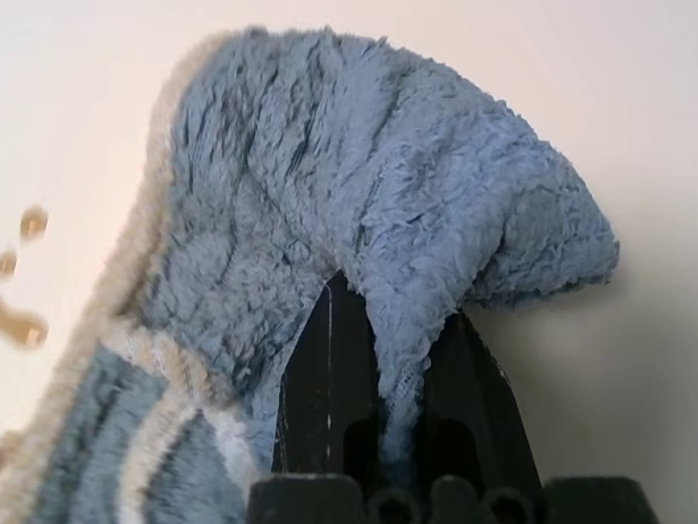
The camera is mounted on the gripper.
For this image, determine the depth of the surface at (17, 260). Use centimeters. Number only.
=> 14.3
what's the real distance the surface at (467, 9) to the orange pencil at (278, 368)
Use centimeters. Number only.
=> Orange pencil not visible.
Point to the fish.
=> No fish in view.
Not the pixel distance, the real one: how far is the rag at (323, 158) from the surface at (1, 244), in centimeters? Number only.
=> 9.7
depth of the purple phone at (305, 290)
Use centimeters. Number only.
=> No purple phone in this image.
